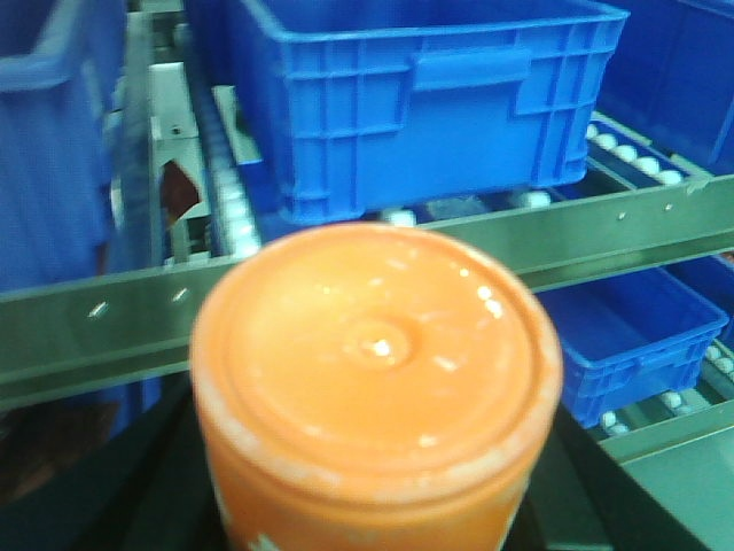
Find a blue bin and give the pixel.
(424, 103)
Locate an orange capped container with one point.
(377, 366)
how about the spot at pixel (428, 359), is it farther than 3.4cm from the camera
yes
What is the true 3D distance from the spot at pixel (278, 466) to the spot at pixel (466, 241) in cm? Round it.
roughly 45cm
